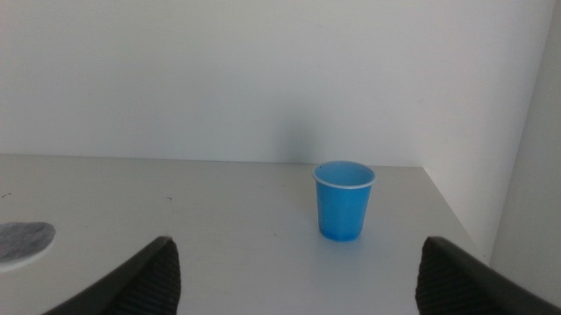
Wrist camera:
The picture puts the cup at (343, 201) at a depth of 42.8 cm.
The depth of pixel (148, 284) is 9.3 cm.
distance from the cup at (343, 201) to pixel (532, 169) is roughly 35.7 cm
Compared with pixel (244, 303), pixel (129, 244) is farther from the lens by 8.4 cm.
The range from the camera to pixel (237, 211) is 51.5 cm.
